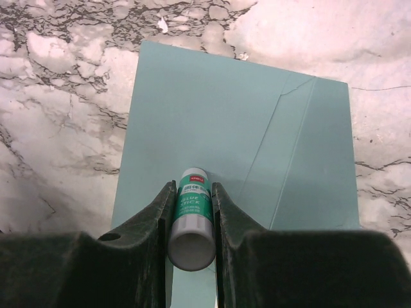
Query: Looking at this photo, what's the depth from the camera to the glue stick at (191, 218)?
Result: 104 mm from the camera.
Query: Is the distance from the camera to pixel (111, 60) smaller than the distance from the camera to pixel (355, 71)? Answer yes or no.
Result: no
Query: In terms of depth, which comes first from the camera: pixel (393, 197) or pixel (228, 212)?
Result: It looks like pixel (228, 212) is nearer.
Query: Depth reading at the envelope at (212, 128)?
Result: It's 163 mm away.
